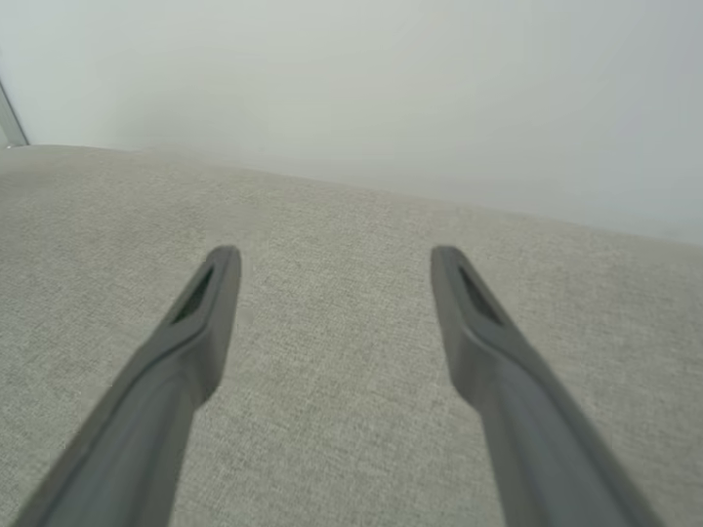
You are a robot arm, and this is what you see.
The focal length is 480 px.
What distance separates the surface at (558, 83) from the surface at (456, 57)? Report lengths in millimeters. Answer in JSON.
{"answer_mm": 104}
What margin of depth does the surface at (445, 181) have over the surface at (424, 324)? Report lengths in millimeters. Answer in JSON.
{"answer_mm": 306}
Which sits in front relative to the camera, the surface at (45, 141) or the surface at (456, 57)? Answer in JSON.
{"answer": "surface at (456, 57)"}
